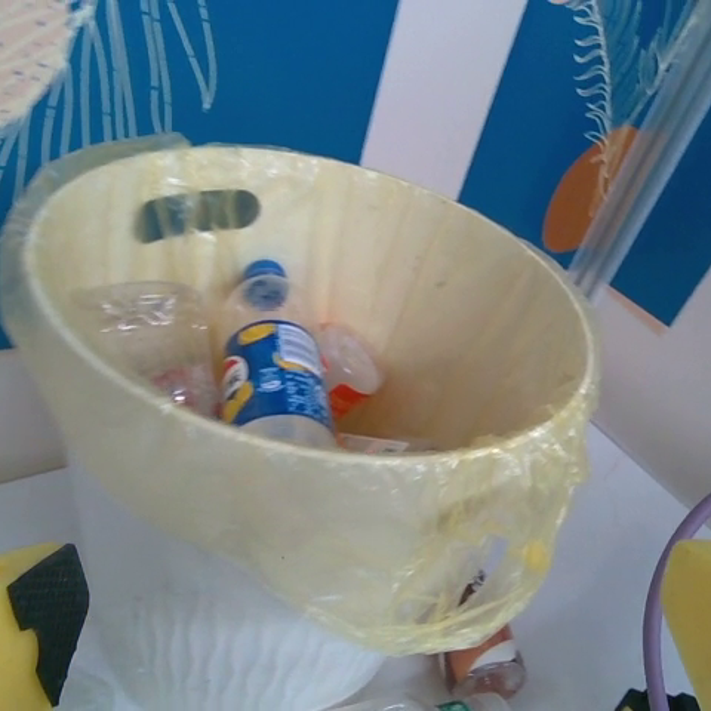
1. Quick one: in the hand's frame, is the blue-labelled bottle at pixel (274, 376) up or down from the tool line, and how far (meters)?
down: 0.065 meters
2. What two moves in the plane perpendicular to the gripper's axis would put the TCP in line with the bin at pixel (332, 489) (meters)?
left: 0.012 meters / down: 0.048 meters
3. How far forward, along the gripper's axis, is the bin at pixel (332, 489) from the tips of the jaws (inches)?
3.2 inches
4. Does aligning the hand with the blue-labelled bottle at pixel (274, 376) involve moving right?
nope
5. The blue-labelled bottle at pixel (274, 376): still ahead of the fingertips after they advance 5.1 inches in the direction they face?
yep
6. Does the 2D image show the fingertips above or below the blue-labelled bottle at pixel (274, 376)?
below
